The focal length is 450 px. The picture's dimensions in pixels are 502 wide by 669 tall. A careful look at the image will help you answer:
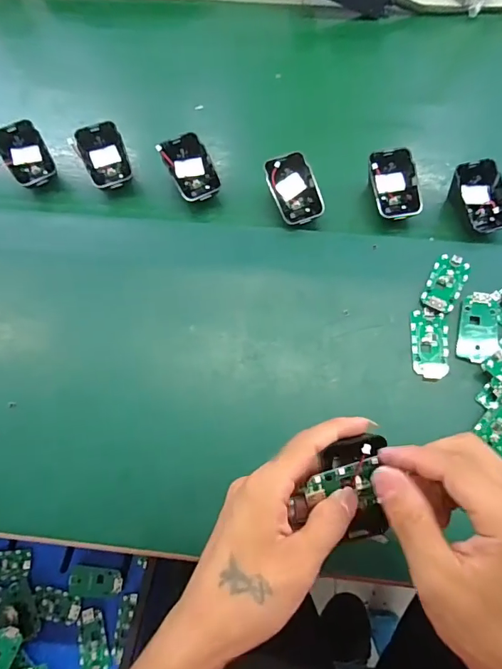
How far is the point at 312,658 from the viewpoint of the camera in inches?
18.08

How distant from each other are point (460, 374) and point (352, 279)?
0.12m

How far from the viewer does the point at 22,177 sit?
474mm

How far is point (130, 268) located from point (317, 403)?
0.22m

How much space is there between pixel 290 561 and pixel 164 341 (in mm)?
225

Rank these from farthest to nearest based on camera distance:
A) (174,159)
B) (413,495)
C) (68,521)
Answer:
(174,159) > (68,521) > (413,495)

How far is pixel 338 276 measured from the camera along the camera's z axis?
0.41 metres

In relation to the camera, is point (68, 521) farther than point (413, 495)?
Yes

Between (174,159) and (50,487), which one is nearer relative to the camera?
(50,487)

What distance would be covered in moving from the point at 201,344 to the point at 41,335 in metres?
0.14

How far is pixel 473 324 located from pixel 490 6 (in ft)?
1.63

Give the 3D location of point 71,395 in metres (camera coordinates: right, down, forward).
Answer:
(-0.152, 0.052, 0.389)

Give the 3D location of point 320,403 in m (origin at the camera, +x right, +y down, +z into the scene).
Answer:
(0.058, 0.057, 0.367)

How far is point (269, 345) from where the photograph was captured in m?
0.39

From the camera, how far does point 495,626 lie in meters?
0.21

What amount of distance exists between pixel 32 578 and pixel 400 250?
21.83 inches

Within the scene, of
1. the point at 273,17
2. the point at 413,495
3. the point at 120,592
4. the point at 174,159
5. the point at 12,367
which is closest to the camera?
the point at 413,495

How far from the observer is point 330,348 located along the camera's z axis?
38.5 centimetres

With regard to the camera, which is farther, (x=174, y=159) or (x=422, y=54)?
(x=422, y=54)

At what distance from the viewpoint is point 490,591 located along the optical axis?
0.673 feet

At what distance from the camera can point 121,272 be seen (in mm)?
438

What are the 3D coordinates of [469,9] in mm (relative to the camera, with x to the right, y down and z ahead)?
(294, -436, 585)

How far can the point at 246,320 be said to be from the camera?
1.313ft
